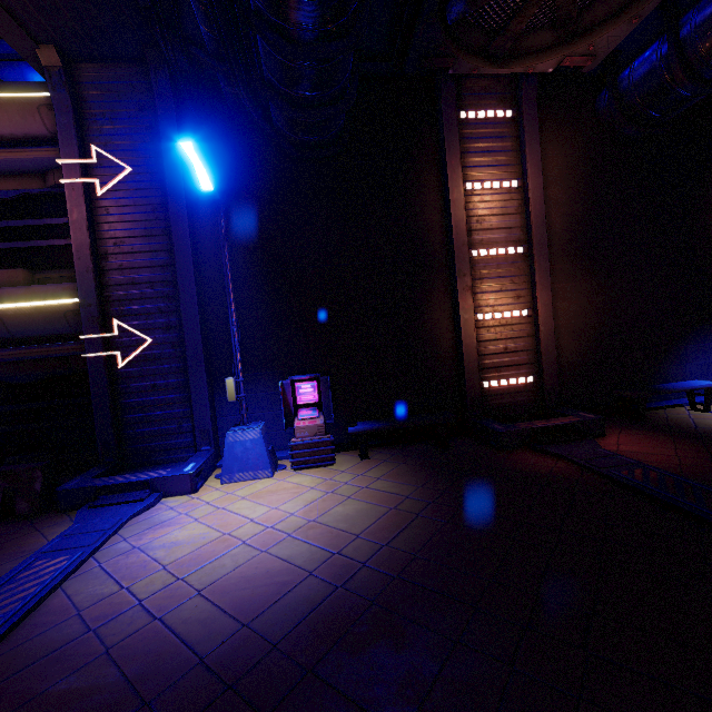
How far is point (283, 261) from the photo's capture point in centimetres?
878

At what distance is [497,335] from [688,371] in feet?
19.5

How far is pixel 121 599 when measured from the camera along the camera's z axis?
13.1ft

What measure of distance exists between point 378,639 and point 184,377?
7.06m

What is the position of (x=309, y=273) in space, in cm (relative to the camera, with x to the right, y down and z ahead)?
(-115, -206, 886)

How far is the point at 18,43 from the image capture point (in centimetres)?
718

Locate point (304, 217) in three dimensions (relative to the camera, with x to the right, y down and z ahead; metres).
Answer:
(-1.28, -3.43, 8.81)

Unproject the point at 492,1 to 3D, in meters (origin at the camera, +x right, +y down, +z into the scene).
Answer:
(2.58, -6.71, 6.74)

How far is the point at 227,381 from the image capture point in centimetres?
753

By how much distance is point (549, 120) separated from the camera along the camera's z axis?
9.48 meters

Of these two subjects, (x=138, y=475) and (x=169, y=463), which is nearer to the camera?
(x=138, y=475)

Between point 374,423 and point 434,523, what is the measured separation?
3313mm

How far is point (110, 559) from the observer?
4.86 metres

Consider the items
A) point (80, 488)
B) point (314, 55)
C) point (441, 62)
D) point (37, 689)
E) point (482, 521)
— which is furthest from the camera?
point (441, 62)

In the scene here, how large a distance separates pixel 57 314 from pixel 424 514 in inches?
357

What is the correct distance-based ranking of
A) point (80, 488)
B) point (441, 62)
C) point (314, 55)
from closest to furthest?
1. point (314, 55)
2. point (80, 488)
3. point (441, 62)

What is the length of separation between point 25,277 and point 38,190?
2.28 metres

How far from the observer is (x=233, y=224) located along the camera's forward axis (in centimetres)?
862

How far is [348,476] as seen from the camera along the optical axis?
6.99 m

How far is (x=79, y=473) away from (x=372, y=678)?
31.1 ft

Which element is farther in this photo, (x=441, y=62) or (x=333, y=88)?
(x=441, y=62)

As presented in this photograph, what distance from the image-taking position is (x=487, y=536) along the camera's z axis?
4504 millimetres

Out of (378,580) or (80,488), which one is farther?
(80,488)
